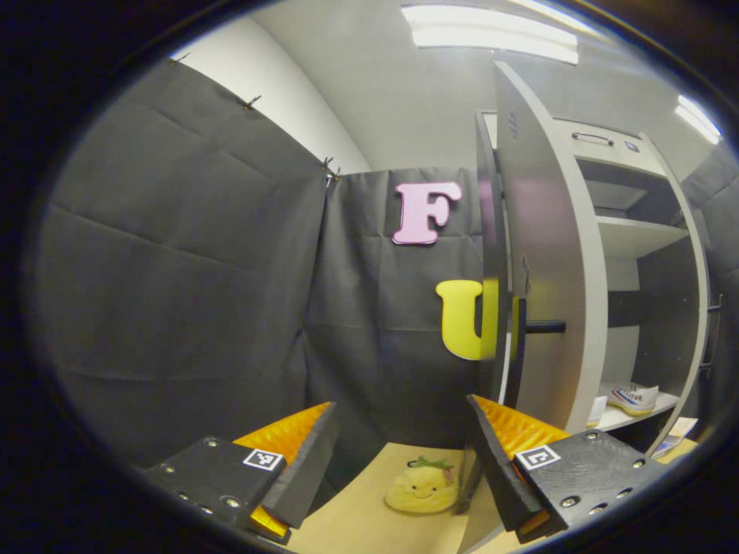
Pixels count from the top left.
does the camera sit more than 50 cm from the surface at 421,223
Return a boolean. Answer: true
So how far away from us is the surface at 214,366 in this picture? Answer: 56.1 cm
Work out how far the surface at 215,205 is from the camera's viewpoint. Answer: 60.3 cm
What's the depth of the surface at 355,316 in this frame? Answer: 95.8 cm
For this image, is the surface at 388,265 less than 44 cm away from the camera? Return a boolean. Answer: false
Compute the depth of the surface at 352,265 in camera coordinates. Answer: 102.8 cm
